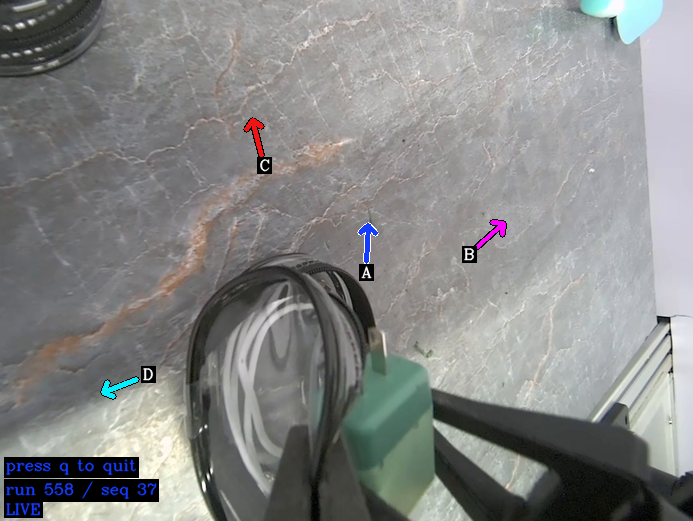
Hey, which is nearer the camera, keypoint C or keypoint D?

keypoint D

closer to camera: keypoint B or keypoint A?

keypoint A

